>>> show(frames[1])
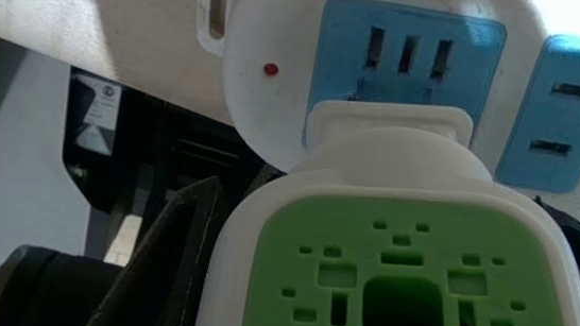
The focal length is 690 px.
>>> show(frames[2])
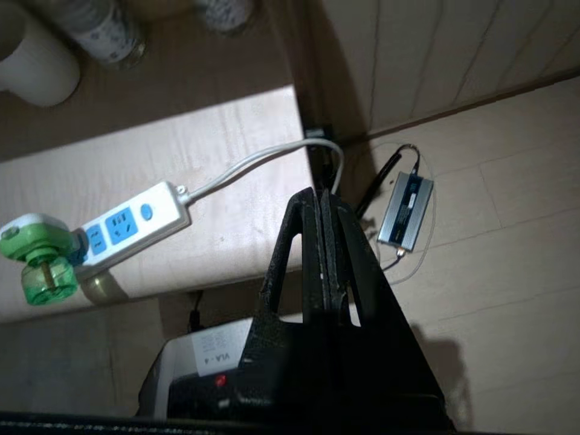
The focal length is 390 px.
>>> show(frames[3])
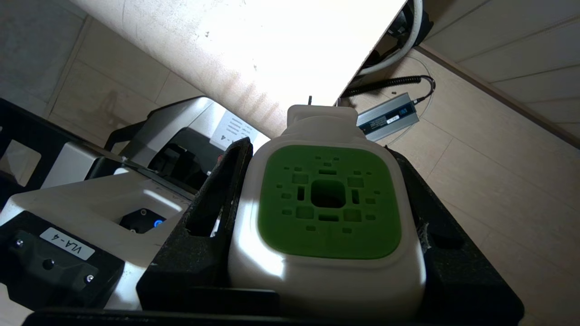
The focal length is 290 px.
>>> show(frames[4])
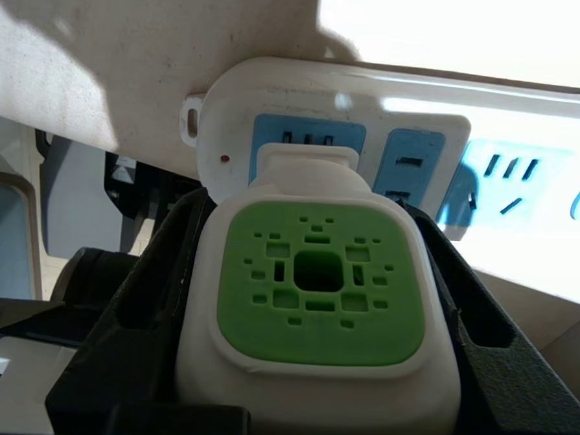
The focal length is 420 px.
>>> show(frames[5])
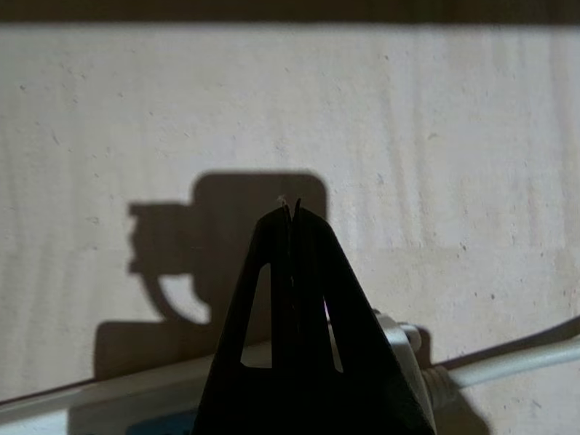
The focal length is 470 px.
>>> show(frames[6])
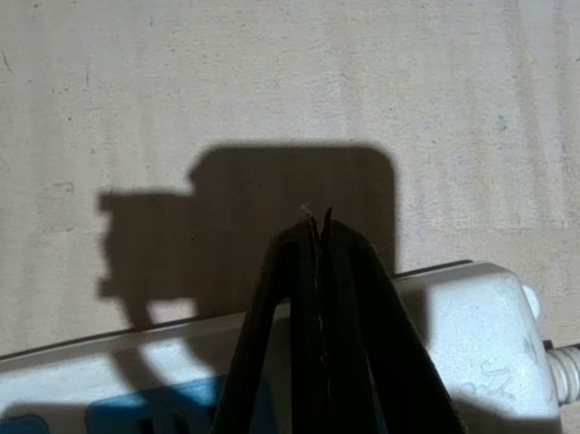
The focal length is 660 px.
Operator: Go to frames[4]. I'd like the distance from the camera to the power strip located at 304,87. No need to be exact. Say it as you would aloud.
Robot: six inches
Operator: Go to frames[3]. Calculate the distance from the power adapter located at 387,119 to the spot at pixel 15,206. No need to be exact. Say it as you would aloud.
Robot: thirty-four inches
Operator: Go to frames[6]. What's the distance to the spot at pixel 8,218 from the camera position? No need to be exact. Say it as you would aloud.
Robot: six inches
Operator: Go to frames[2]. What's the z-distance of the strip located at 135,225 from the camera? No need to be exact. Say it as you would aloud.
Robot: eighteen inches
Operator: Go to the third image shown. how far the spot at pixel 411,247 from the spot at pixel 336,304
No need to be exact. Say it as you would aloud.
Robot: one inch
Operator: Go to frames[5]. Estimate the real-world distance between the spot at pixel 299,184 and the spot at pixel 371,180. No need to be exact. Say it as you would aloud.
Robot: one inch
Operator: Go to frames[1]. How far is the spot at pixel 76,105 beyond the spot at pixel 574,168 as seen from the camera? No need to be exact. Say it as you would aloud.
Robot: twenty-five inches
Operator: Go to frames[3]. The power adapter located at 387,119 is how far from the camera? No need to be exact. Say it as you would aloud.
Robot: thirty-five inches
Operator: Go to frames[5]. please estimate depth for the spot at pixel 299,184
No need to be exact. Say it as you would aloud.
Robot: seven inches
